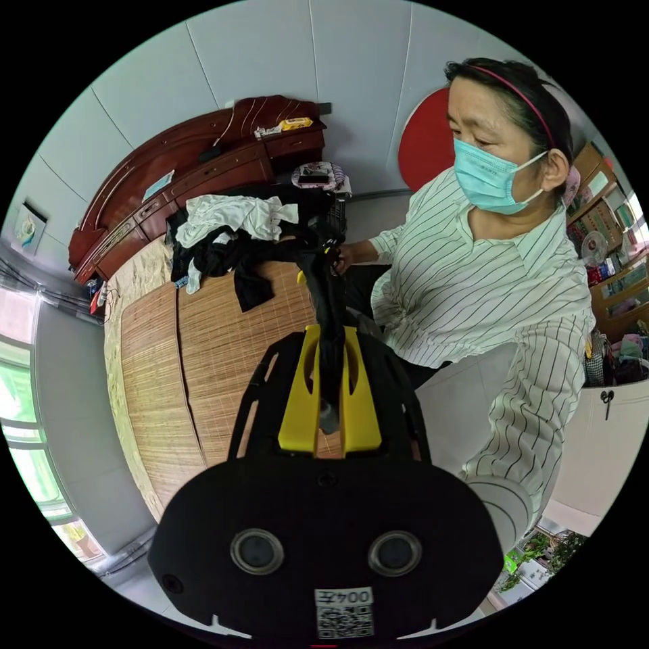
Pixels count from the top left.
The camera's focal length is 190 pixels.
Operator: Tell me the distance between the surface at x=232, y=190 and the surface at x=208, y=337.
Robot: Around 1.43 m.
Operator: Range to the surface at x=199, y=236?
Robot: It's 1.37 m away.
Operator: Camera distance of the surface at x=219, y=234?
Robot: 1.34 m from the camera.
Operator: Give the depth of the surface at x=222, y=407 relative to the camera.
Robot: I'd say 1.19 m.
